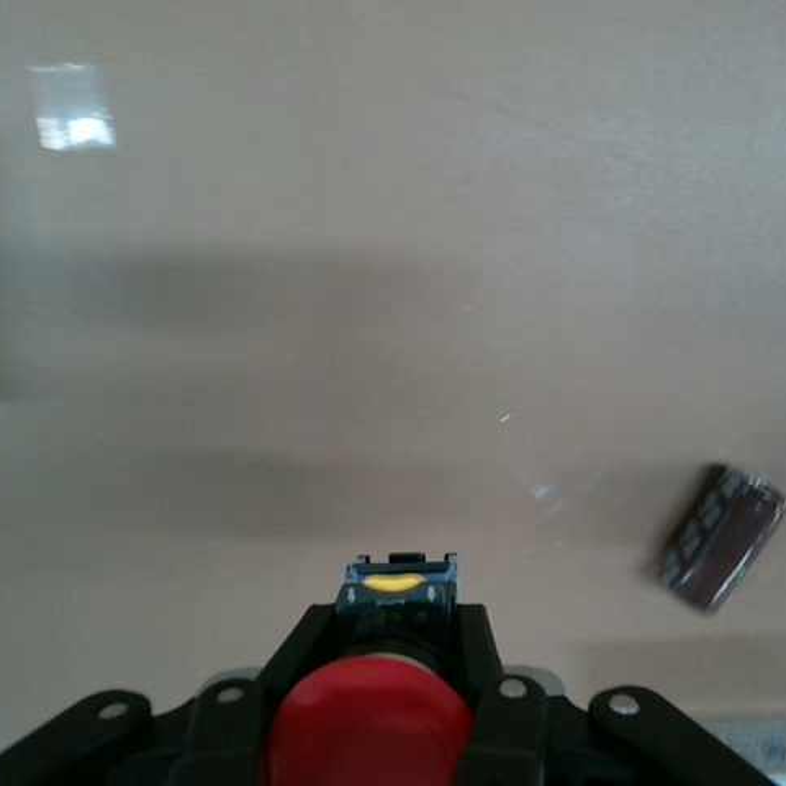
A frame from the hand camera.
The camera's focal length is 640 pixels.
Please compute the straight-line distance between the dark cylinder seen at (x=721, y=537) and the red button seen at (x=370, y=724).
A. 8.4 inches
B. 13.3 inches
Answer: A
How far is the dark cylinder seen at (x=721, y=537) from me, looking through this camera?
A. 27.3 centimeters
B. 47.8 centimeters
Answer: A
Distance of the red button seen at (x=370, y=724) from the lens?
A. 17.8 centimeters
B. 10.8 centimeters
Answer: B
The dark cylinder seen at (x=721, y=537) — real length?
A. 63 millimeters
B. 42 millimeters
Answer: A
